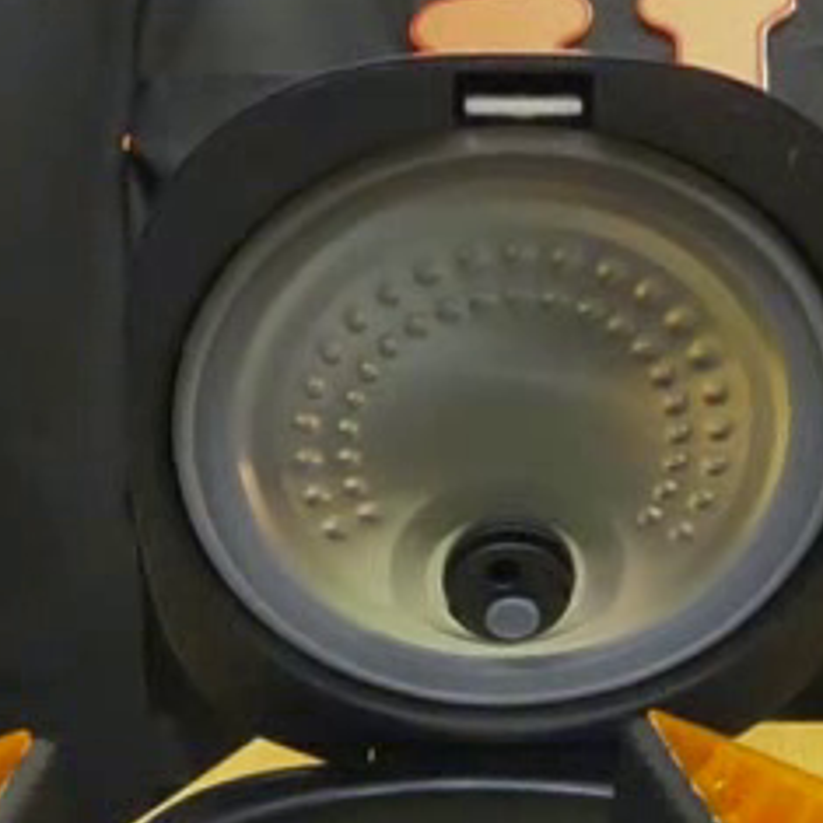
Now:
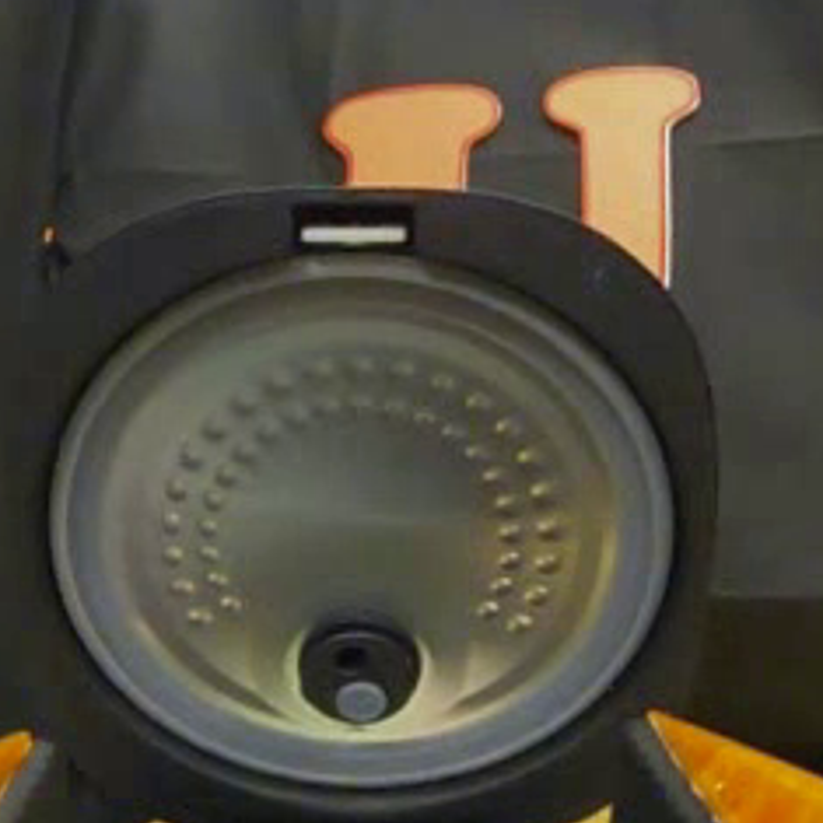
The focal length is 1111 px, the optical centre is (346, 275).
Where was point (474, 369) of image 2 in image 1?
[645, 251]
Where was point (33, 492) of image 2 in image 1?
[155, 394]
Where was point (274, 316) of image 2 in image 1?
[428, 198]
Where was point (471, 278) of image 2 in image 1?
[645, 153]
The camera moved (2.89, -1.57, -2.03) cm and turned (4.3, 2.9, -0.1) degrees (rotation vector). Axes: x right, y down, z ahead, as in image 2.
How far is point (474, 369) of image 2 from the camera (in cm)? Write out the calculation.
In image 1: (645, 251)
Lens distortion: too large to triangulate
Estimated depth ~ 31.2 cm
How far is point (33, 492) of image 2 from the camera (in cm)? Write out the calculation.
In image 1: (155, 394)
Lens distortion: too large to triangulate
Estimated depth ~ 33.1 cm
